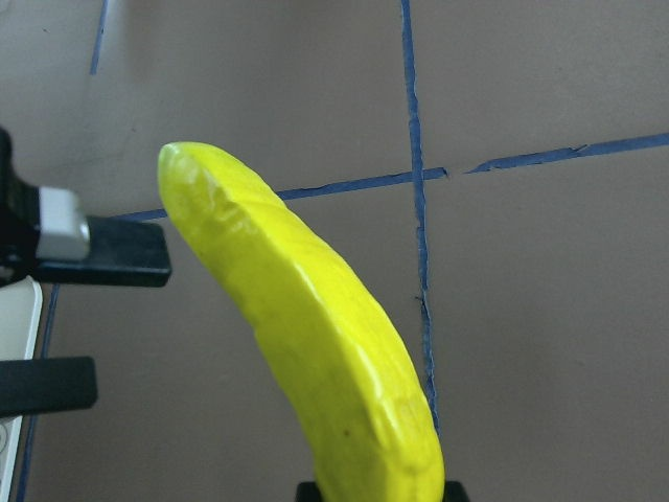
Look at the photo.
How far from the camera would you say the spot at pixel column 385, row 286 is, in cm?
40.8
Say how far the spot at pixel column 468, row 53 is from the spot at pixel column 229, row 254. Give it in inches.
15.4
